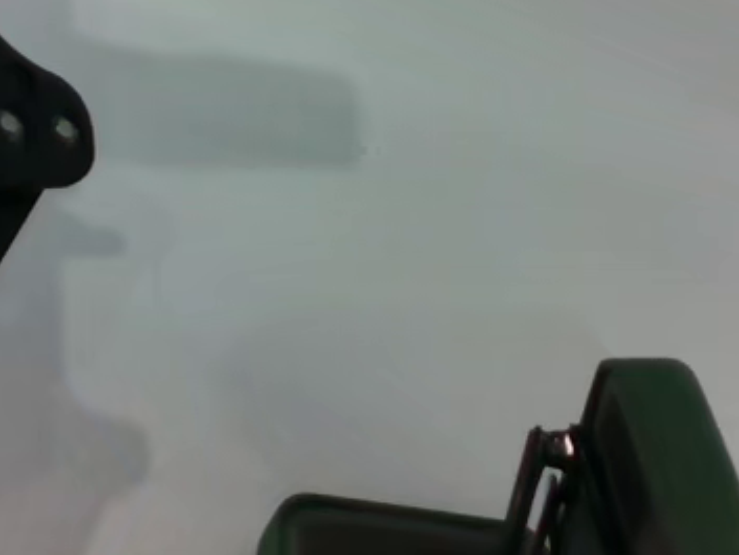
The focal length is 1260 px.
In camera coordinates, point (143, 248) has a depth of 0.36 m.
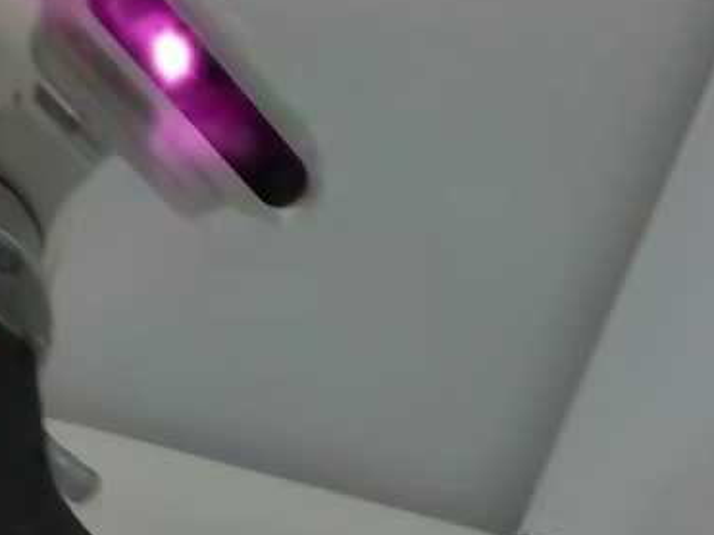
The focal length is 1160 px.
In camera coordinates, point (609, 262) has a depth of 0.87 m.
